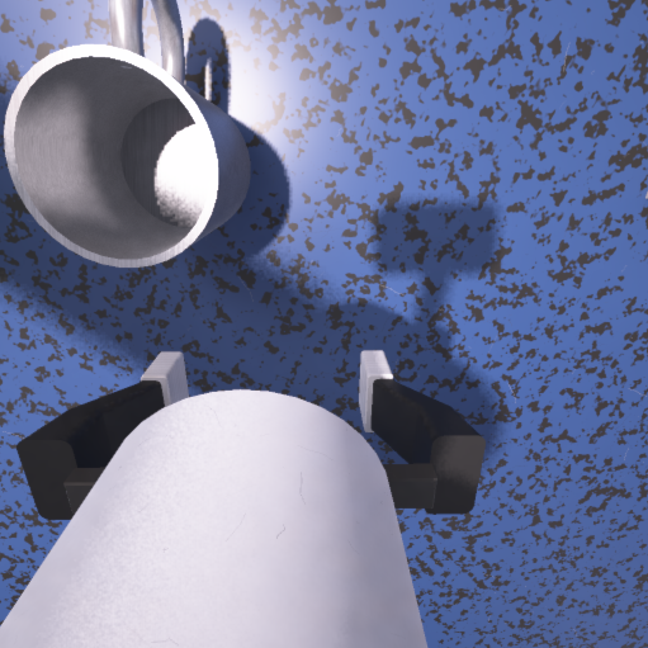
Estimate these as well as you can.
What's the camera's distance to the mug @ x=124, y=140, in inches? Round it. 8
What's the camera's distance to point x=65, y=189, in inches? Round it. 6
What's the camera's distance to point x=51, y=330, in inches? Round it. 10
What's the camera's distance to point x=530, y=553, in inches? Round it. 13
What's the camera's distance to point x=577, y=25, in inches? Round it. 8
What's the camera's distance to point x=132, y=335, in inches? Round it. 10
